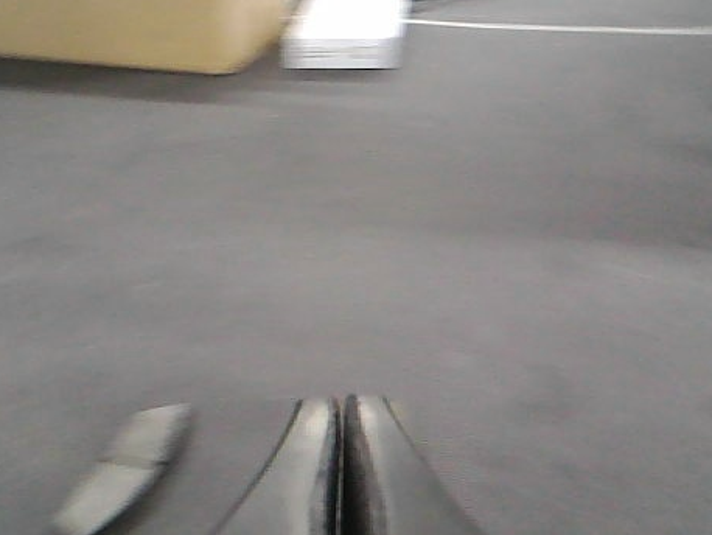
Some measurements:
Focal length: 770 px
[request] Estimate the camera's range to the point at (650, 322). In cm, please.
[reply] 55.7
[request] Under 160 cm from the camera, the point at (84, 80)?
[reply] yes
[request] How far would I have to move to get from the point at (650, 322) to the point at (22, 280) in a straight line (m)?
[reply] 0.486
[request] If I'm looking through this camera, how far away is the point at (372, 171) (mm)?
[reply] 794
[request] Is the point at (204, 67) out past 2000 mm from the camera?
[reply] no
